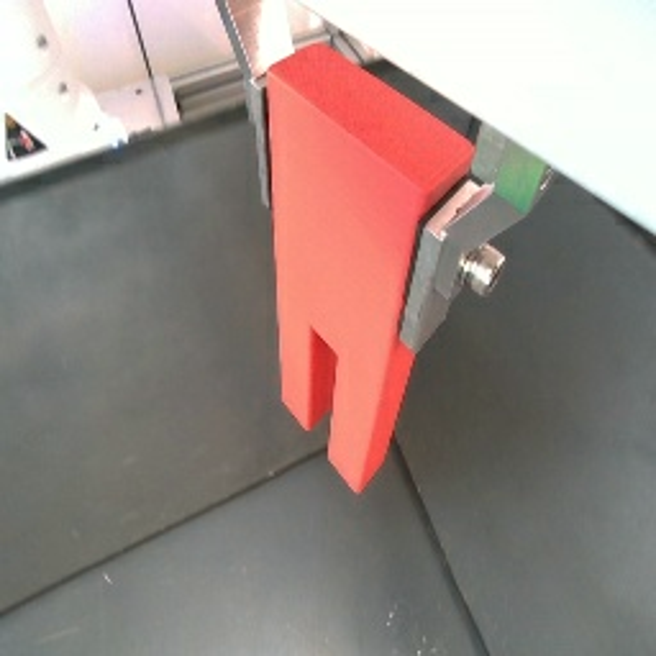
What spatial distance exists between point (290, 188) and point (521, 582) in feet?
0.802

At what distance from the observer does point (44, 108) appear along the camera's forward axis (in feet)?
1.266

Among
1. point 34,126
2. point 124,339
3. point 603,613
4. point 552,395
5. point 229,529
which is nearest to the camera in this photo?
point 603,613

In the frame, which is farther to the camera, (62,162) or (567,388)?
(62,162)

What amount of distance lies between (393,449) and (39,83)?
0.416 m

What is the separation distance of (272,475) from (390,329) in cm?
22.8

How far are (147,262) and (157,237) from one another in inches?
0.63

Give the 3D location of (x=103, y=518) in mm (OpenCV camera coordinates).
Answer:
(-166, 108, 305)

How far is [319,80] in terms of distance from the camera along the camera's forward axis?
124mm

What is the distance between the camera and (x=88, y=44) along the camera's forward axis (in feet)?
2.287

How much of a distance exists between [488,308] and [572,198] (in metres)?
0.078

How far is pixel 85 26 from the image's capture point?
68.2 centimetres

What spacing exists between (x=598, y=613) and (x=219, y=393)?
26.9 cm

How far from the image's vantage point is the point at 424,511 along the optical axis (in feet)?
1.058

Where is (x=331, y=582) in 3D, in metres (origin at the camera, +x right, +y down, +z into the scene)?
(0.009, 0.143, 0.301)

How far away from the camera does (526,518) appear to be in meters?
0.263

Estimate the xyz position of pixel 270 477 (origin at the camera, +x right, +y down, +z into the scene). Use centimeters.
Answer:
(-4.2, 9.4, 34.0)

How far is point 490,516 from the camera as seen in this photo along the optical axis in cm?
27.8

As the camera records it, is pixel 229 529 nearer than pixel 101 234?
No

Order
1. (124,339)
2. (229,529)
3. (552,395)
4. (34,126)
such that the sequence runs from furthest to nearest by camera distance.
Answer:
(34,126) > (229,529) > (124,339) > (552,395)

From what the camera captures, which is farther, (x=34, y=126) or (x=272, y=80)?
(x=34, y=126)

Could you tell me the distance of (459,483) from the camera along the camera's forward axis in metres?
0.296

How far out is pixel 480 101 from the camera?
3.00 inches
